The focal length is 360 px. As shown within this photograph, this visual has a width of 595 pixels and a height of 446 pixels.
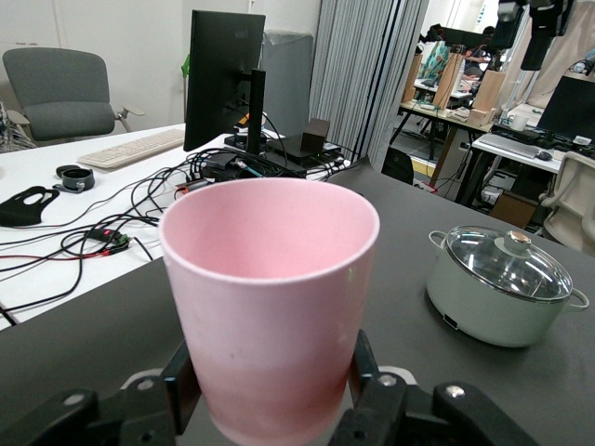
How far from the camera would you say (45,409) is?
101mm

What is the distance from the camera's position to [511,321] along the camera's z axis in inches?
25.00

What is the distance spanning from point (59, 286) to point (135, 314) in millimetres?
162

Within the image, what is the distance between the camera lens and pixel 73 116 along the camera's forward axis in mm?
1811

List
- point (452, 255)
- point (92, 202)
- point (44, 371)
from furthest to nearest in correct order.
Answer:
point (92, 202) → point (452, 255) → point (44, 371)

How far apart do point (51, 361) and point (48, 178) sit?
626 millimetres

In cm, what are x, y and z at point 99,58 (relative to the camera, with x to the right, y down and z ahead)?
(-106.6, -89.8, 189.7)

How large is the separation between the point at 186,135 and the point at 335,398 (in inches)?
33.65

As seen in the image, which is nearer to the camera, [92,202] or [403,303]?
[403,303]

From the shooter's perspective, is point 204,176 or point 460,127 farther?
point 460,127

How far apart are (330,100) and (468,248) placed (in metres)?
2.107

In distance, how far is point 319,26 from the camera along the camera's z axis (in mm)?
2454

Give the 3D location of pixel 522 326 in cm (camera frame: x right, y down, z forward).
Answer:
(39.7, 17.9, 64.1)

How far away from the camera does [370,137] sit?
1347mm

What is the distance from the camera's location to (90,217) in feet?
2.761

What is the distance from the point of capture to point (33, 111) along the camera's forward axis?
5.513ft

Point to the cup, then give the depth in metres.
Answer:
[271,296], 0.085 metres

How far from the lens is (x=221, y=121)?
1026mm
